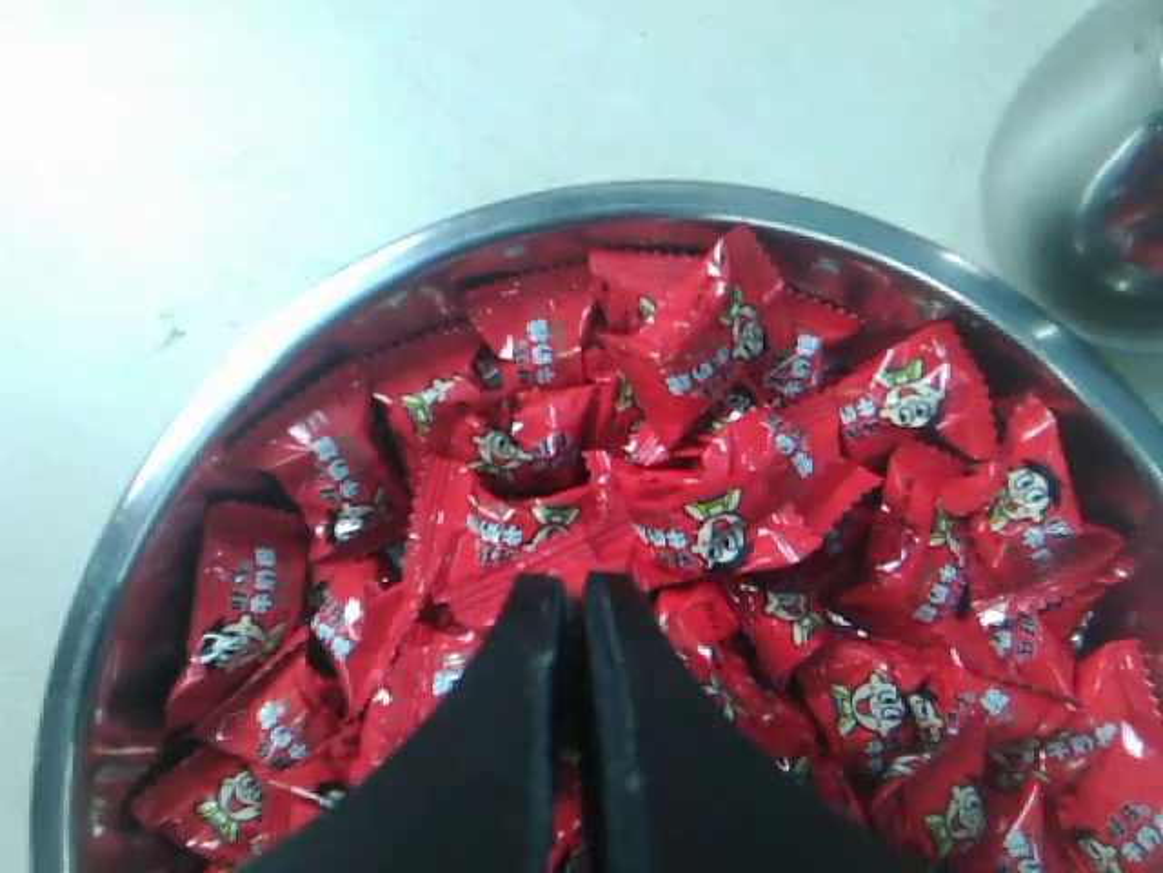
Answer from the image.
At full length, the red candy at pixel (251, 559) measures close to 1.5 inches.
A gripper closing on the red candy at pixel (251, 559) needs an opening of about 0.8 inches.
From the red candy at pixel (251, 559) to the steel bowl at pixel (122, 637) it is 1.1 inches.
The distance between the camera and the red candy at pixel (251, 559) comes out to 7.4 inches.
